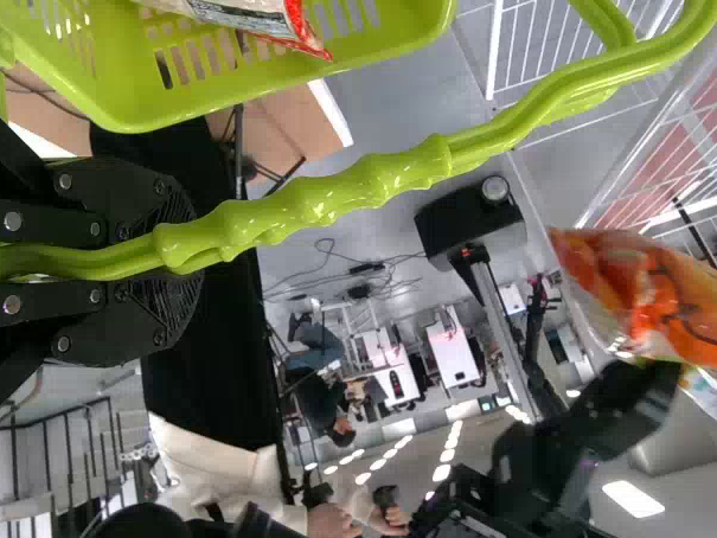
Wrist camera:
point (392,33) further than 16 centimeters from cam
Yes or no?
yes

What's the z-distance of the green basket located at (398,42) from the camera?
around 32.8 centimeters

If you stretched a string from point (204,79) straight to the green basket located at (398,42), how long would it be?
around 14.6 centimeters

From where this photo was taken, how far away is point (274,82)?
around 34.1 centimeters

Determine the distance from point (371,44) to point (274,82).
around 7.6 centimeters

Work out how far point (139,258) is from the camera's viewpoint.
around 14.8 centimeters

